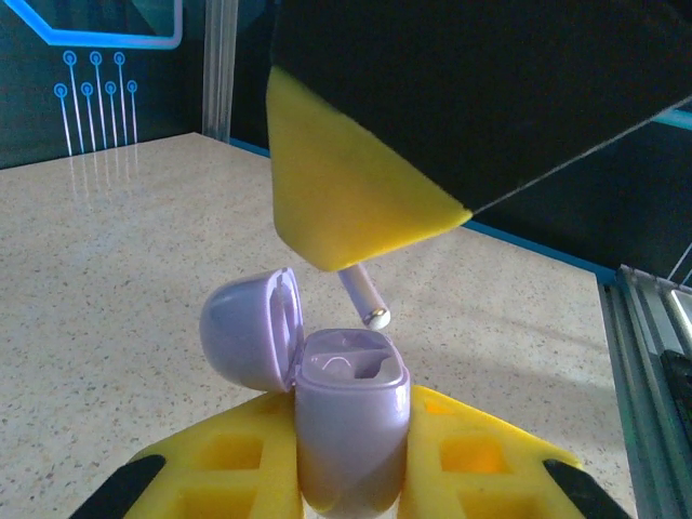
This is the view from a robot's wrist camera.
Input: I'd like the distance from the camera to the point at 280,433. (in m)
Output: ~0.068 m
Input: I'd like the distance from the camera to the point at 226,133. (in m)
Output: ~0.802 m
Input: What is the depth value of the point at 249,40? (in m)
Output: ~0.723 m
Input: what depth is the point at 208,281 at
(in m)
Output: ~0.392 m
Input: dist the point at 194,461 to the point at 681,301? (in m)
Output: ~0.664 m
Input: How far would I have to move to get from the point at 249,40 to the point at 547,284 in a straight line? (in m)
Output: ~0.619 m
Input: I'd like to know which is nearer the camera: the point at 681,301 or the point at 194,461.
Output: The point at 194,461
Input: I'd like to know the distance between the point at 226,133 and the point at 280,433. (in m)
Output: ~0.811 m
